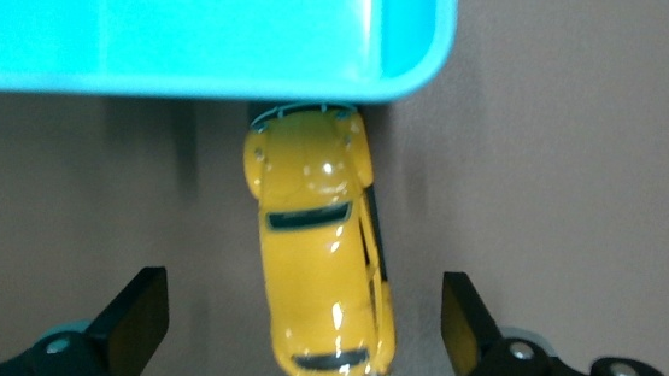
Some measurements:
- How far is the yellow beetle car located at (305, 152) in front of your fingers, counting only the direction they point?
- Approximately 6 millimeters
- Estimate the sideways and vertical offset of the yellow beetle car located at (305, 152) from the gripper's line of sight.
- 0 millimeters to the left and 51 millimeters up
